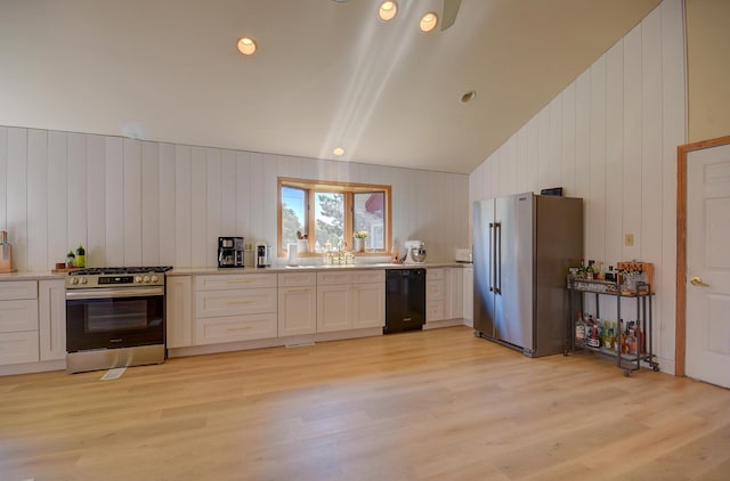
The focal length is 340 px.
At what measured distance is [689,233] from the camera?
3029mm

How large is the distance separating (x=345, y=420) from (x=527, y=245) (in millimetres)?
2609

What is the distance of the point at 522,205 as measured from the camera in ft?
12.1

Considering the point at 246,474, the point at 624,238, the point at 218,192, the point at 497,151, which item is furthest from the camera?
the point at 497,151

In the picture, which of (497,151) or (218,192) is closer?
(218,192)

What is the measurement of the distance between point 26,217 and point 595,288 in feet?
19.6

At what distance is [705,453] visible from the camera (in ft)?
6.49

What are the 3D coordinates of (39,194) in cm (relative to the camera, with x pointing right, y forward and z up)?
(-345, 356, 49)

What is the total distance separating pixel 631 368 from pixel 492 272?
1579 mm

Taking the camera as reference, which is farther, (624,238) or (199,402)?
(624,238)

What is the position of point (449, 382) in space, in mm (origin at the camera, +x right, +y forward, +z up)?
(750, 2969, -1253)

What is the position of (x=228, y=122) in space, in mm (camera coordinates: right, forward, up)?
(-1548, 3822, 1341)

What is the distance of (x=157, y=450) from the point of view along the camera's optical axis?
1.99m

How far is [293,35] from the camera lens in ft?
9.65

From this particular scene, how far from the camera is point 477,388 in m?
2.85

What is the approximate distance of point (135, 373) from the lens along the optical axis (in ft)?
10.5

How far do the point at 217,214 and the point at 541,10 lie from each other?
158 inches

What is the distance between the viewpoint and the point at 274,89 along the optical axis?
3467 mm

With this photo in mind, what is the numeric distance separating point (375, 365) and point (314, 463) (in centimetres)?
158

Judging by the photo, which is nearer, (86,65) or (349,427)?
(349,427)

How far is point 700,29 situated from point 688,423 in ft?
10.8

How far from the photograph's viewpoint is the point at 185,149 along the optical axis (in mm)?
4051

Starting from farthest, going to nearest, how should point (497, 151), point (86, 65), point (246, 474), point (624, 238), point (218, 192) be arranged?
point (497, 151)
point (218, 192)
point (624, 238)
point (86, 65)
point (246, 474)
